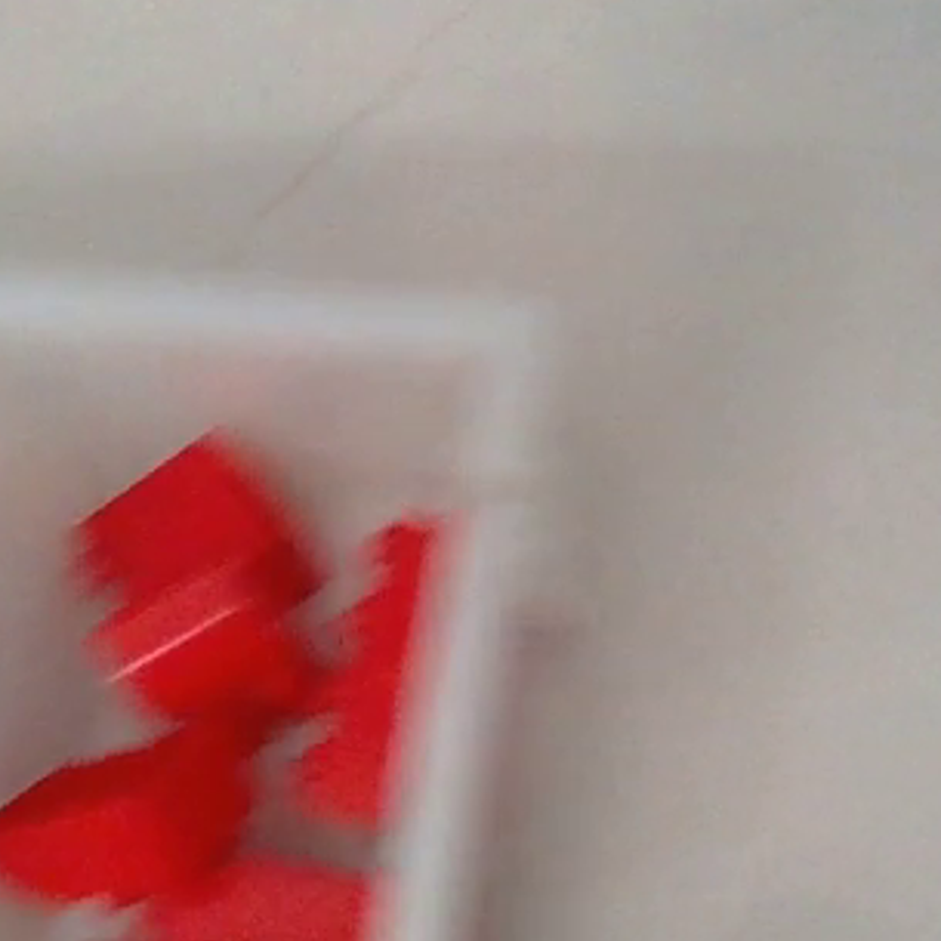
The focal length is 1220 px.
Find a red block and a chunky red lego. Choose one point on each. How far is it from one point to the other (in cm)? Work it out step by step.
Red block: pixel (202, 646), depth ≈ 24.6 cm
Chunky red lego: pixel (121, 828), depth ≈ 22.5 cm
Difference in the image plane ≈ 3.5 cm
Depth difference = 24.6 - 22.5 = 2.1 cm
Straight-line distance = √(difference in the image plane² + depth difference²) = √(3.5² + 2.1²) = 4.1 cm
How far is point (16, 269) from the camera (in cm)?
32.4
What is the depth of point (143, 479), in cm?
25.9
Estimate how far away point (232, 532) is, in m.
0.252
